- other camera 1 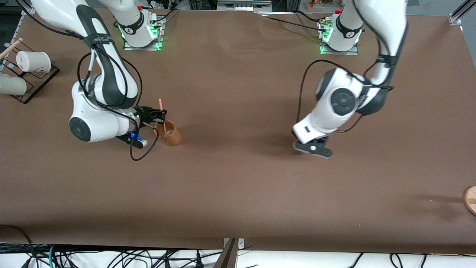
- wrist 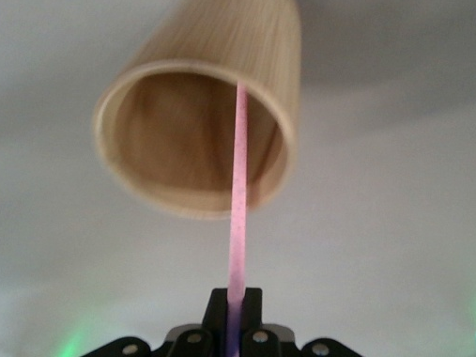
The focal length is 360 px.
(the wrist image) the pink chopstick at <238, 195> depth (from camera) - 163 mm
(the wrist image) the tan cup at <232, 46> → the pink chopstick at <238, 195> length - 63 mm
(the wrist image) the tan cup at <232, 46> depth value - 146 mm
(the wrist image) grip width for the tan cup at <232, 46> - 80 mm
